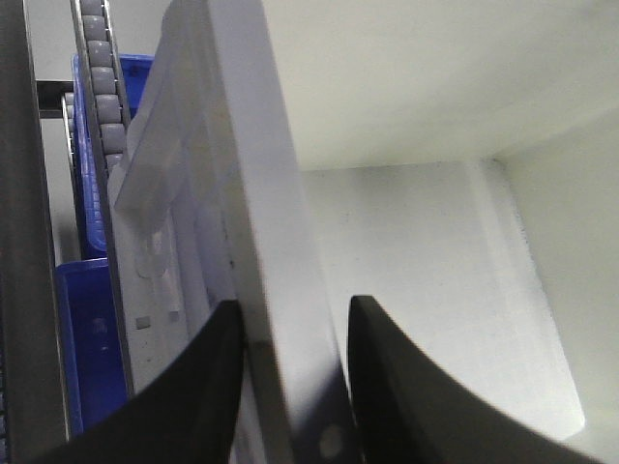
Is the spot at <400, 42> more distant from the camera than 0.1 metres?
Yes
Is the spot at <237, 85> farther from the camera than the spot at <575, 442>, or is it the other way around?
spot at <575, 442>
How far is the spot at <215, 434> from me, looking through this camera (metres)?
0.075
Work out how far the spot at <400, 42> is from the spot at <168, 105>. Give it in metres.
0.122
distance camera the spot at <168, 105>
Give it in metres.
0.176
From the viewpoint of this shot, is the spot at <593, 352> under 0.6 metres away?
Yes
